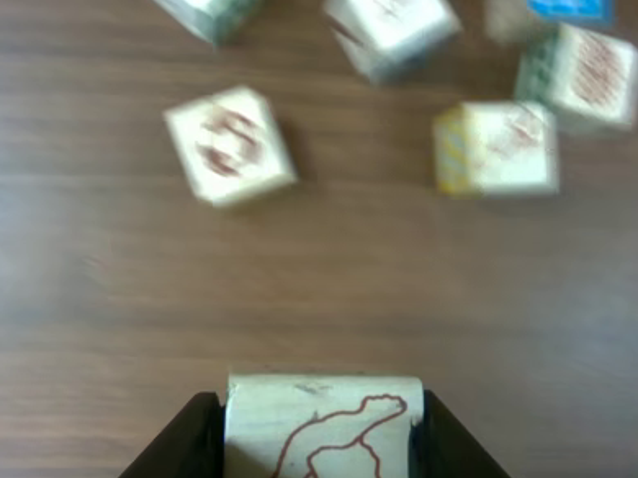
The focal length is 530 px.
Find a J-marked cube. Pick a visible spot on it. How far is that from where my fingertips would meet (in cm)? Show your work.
Where the fingertips would meet: pixel (313, 421), depth ≈ 9.5 cm
J-marked cube: pixel (231, 151), depth ≈ 17.3 cm
Forward = object depth - fingertip depth = 17.3 - 9.5 = 7.8 cm
Right of the fingertips ≈ -2.7 cm
Down from the fingertips ≈ -6.0 cm
Total distance = √(forward² + right² + down²) = √(7.8² + (-2.7)² + (-6.0)²) = 10.2 cm
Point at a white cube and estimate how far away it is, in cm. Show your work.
Location: (493, 136)
Edge pixels: (435, 148), (557, 148)
Span in pixels = 557 - 435 = 122 px
Real span ≈ 4.4 cm
Distance from the camera = focal length × real span / span in pixels = 530 × 4.4 / 122 = 19.1 cm
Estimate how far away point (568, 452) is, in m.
0.221
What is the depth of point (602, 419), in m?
0.224
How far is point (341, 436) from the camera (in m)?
0.080
